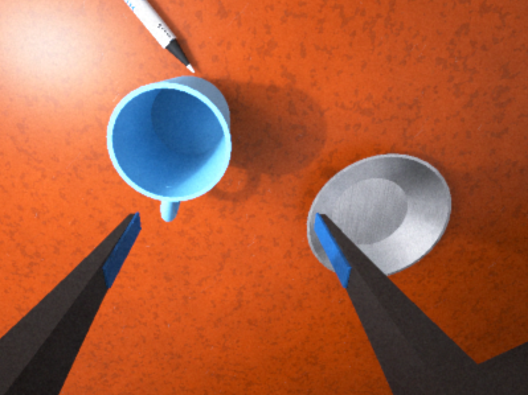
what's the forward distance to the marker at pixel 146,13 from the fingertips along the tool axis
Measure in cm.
13.5
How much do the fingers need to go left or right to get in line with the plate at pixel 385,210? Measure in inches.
6.7 to the right
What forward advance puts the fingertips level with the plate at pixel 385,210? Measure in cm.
14.4
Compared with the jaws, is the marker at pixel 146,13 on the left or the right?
left
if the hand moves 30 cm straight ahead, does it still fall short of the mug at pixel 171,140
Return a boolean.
false
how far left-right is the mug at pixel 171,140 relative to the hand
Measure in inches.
2.2 to the left
